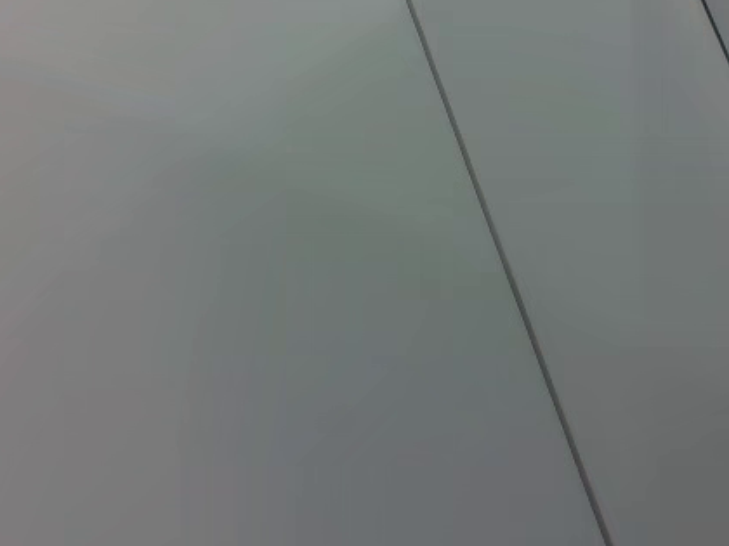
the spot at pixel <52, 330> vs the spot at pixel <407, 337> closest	spot at pixel <52, 330>
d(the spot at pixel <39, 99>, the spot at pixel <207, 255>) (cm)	10.0
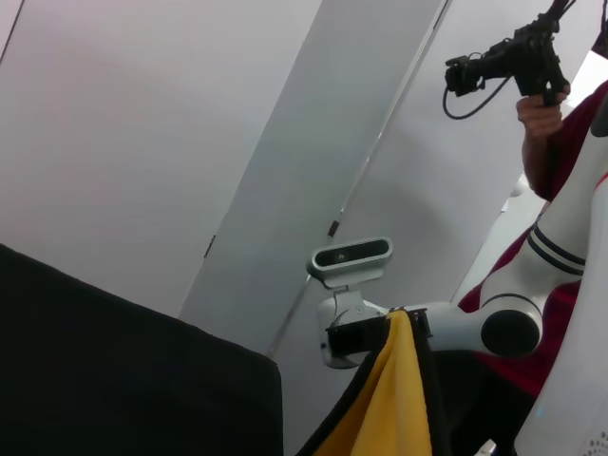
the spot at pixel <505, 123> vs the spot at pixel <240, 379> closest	spot at pixel <240, 379>
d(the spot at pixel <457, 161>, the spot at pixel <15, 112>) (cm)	82.1
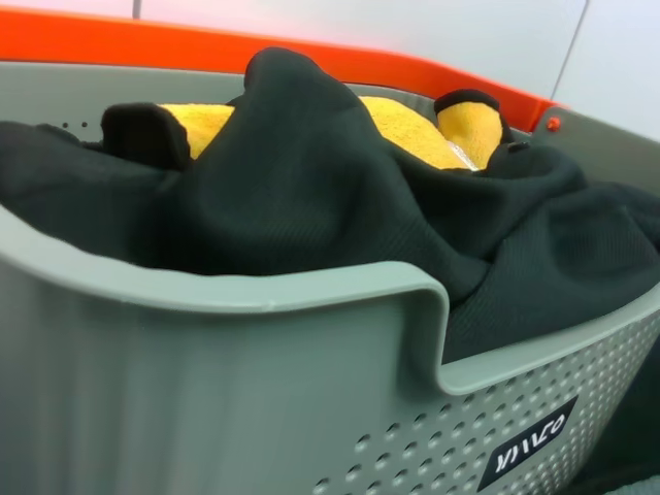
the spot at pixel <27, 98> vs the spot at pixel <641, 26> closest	spot at pixel <27, 98>
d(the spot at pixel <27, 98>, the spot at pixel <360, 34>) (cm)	22.4
